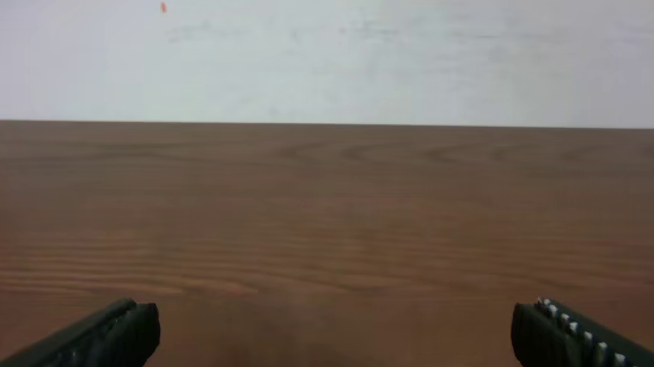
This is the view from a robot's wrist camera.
[request] So how far is point column 393, row 242 from point column 267, row 173? (in cm)
[reply] 19 centimeters
[request] So how far is point column 653, row 161 from point column 489, row 190? (in cm)
[reply] 28 centimeters
[request] So how far is point column 36, row 270 from point column 73, row 328? (in cm)
[reply] 34 centimeters
[request] What distance is point column 73, row 328 from the camera at? (in cm)
[reply] 7 centimeters
